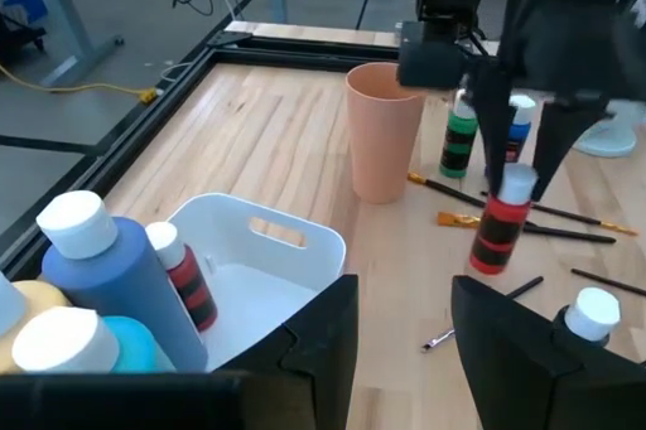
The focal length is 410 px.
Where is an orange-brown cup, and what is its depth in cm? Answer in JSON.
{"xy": [384, 127], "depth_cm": 37.9}
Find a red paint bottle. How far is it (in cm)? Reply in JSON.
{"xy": [497, 233], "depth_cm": 32.5}
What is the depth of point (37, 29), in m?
2.511
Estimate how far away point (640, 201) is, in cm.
47.5
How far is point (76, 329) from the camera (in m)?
0.150
